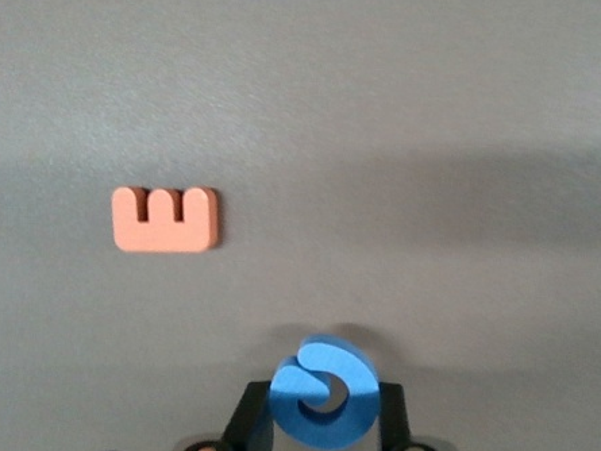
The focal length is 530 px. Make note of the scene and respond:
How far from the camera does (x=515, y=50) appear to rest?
0.153m

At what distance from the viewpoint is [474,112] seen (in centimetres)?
15.7

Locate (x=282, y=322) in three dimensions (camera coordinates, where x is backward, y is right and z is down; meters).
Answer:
(-0.175, -0.005, 0.032)

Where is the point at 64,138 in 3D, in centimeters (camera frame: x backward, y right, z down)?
(-18.0, -7.7, -2.9)

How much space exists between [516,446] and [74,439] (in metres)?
0.154

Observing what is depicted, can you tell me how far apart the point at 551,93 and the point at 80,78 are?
14.9cm

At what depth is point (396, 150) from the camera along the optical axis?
16.2 cm

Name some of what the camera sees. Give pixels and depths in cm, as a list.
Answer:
- orange letter (164,218): 17.0 cm
- round blue letter (323,394): 15.1 cm

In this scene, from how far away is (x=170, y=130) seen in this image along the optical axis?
0.571 ft

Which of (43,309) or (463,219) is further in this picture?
(43,309)

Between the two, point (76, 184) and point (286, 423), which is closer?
point (286, 423)

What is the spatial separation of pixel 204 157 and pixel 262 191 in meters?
0.022

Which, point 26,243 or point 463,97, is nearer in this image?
point 463,97

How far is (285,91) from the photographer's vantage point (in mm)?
166

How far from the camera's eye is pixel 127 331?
0.185m

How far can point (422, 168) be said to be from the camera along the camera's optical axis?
0.530 feet

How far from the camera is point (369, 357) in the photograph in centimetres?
17.1

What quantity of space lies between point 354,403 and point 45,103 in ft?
0.451
